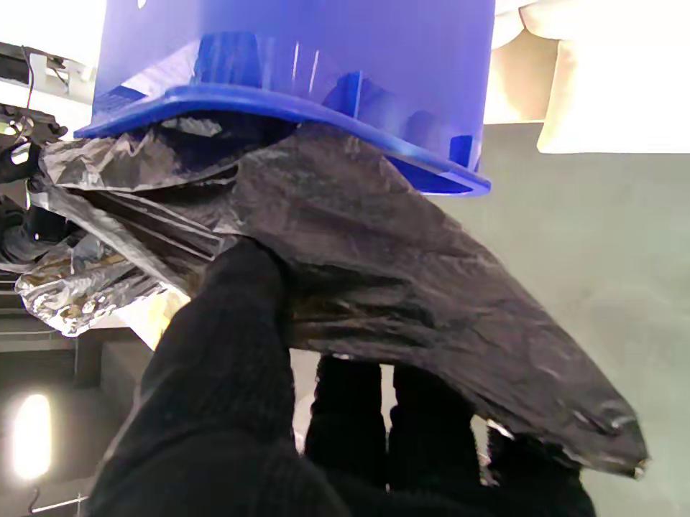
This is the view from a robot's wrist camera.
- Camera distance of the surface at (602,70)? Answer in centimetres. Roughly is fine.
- Close to 51 cm.
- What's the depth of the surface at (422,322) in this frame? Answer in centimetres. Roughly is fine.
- About 9 cm from the camera.
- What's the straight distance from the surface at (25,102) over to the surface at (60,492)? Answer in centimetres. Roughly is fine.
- About 304 cm, straight-line.
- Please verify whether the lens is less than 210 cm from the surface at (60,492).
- Nope
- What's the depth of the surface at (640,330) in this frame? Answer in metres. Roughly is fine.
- Maybe 0.45 m.
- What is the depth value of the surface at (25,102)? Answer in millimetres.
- Around 1258 mm.
